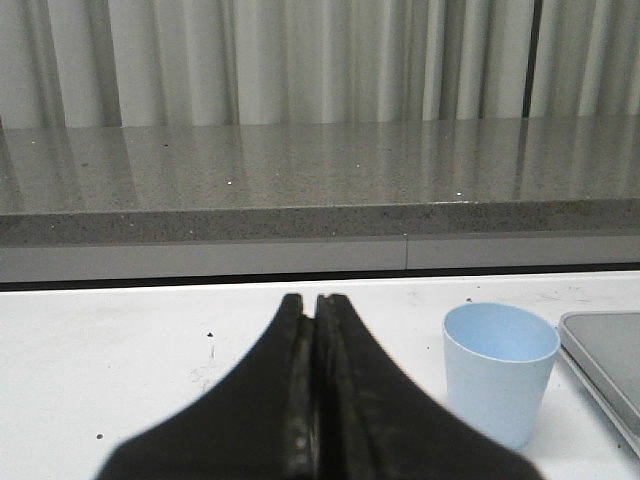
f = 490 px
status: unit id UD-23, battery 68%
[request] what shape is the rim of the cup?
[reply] the rim of the cup is round.
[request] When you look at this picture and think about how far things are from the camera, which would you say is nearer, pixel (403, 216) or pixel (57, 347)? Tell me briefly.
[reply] Pixel (57, 347), I think.
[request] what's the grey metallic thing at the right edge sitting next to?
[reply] the light blue cup
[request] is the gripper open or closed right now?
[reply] the gripper looks closed, with its fingers together.
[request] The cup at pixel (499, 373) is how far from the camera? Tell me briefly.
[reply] Looks like 31.3 cm.
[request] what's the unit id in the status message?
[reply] the unit id is UD-23.
